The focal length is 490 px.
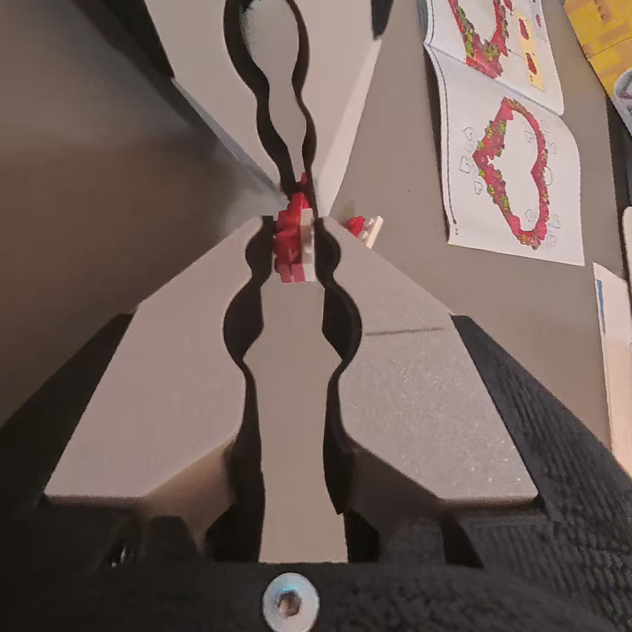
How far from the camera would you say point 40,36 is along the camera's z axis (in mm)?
144

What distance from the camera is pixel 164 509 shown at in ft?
0.219

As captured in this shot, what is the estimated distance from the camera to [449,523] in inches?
2.61

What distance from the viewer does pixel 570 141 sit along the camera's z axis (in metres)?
0.373

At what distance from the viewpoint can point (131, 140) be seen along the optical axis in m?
0.160

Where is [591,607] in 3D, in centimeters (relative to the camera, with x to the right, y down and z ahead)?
(3.0, 3.1, 5.8)

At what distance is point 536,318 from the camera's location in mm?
321

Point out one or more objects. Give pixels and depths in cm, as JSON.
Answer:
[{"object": "open instruction booklet", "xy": [506, 118], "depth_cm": 31.6}]

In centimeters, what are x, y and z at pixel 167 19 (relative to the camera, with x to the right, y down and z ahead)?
(-4.1, -8.2, 12.5)

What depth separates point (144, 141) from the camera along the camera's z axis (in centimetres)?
16.3

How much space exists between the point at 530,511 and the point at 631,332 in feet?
1.365

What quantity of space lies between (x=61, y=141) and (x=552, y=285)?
12.34 inches

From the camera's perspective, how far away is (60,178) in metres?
0.145
